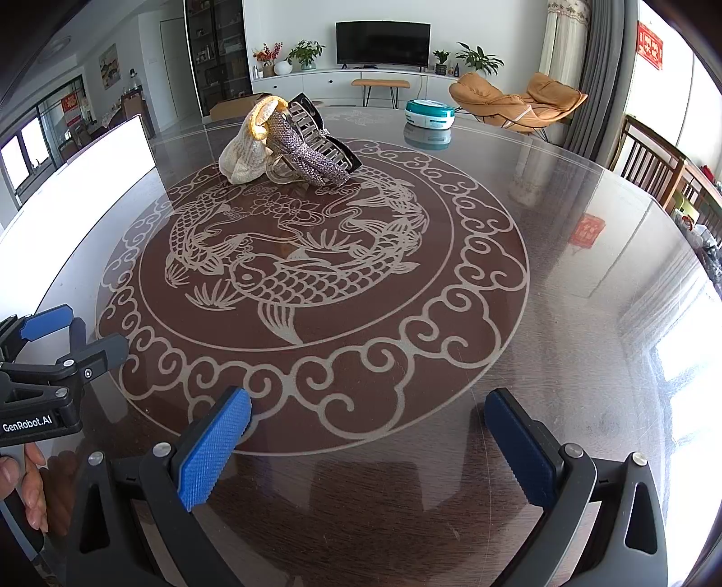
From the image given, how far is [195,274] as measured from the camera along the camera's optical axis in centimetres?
16.2

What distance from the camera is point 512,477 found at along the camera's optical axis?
92 millimetres

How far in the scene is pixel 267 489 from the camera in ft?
0.30

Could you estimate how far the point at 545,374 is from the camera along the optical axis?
4.73 inches

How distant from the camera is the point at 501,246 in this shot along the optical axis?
0.581 ft

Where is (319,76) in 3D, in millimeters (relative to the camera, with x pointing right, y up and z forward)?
(-449, 2270, 1960)

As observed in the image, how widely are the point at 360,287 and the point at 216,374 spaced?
0.09 m

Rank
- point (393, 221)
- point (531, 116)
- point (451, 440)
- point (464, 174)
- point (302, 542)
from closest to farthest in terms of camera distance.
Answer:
1. point (302, 542)
2. point (451, 440)
3. point (393, 221)
4. point (464, 174)
5. point (531, 116)

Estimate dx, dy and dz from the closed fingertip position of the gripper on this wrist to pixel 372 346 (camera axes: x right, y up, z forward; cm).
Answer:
(0.2, 1.9, 0.3)

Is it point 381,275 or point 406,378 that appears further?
point 381,275

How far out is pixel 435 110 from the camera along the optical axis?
0.31m

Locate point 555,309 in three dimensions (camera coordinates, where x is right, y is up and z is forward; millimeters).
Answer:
(119, 0, 144)

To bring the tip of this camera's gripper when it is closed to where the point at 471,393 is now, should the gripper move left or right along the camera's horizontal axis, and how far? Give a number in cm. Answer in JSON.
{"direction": "right", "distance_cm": 4.7}

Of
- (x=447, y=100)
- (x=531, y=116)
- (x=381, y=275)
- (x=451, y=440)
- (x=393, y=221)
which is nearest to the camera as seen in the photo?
(x=451, y=440)

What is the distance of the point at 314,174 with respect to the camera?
0.20 meters

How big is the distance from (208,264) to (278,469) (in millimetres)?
139

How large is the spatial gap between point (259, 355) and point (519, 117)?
1.78 m

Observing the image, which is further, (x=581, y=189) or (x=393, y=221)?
(x=581, y=189)

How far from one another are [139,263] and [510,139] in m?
0.51

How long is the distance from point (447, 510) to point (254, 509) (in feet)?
0.26

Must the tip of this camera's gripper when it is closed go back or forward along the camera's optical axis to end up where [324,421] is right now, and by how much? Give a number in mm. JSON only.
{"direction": "back", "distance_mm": 19}

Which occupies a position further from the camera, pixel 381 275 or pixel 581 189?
pixel 581 189

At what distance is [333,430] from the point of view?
10.9cm

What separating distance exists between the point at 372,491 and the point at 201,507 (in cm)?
7.7

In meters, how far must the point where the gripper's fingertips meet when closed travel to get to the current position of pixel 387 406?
0.02

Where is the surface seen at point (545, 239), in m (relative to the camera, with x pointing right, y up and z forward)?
(0.144, 0.056, 0.185)

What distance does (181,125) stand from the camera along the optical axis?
2.61 meters
